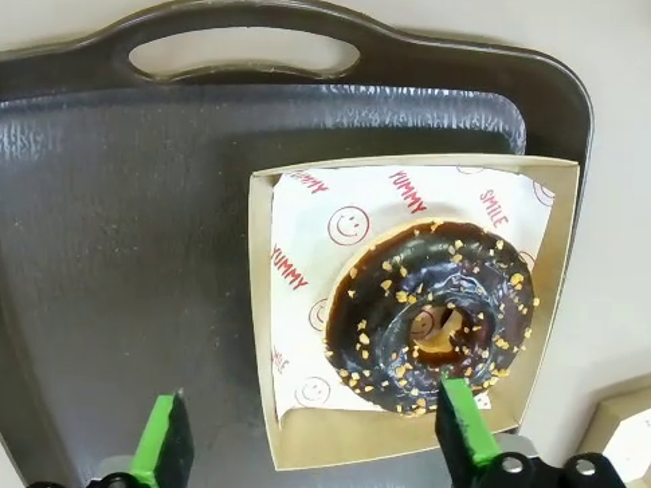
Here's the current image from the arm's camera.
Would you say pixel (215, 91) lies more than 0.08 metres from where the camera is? yes
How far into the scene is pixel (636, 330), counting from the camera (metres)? approx. 0.271 metres
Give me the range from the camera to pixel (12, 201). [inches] approx. 7.2 inches
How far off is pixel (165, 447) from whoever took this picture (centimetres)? approx. 10.8 centimetres
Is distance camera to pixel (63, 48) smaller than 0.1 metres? no
